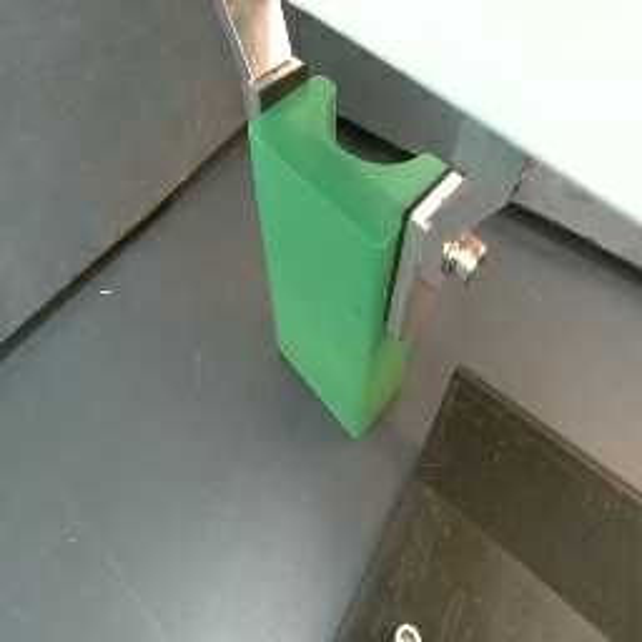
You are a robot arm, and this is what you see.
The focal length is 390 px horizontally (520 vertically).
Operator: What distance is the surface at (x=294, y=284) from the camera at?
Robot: 6.6 inches.
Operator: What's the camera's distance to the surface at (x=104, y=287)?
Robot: 9.5 inches.
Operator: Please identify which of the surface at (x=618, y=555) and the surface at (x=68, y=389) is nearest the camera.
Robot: The surface at (x=618, y=555).
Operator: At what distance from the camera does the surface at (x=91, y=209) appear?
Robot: 9.5 inches.
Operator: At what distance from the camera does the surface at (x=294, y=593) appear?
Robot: 6.2 inches.
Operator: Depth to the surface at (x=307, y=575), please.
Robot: 6.3 inches.
